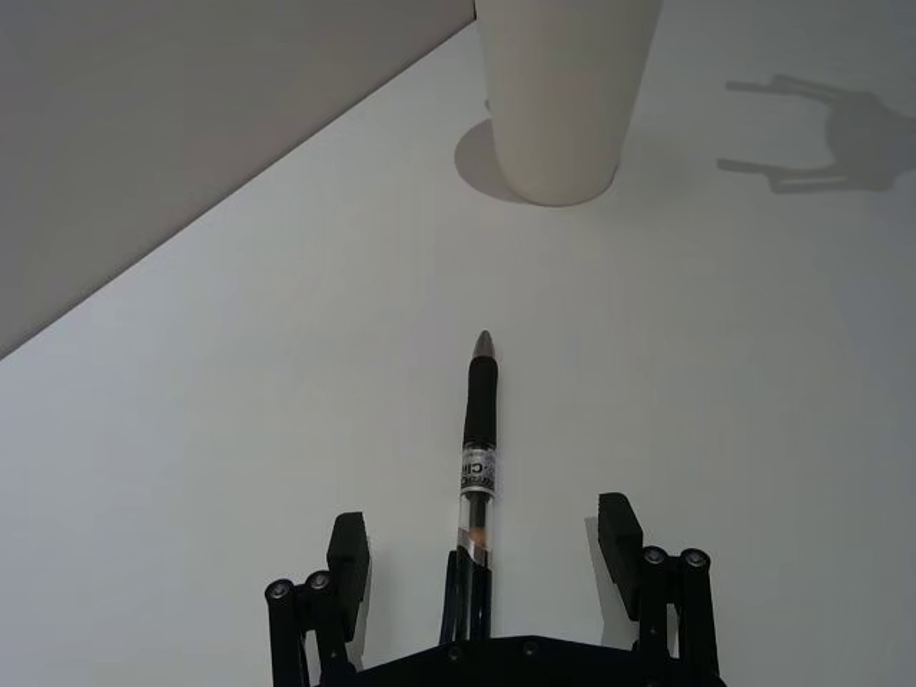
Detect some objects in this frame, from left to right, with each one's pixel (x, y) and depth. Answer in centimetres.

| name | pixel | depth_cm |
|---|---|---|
| black pen | [467, 606] | 16.4 |
| white cup | [564, 76] | 23.3 |

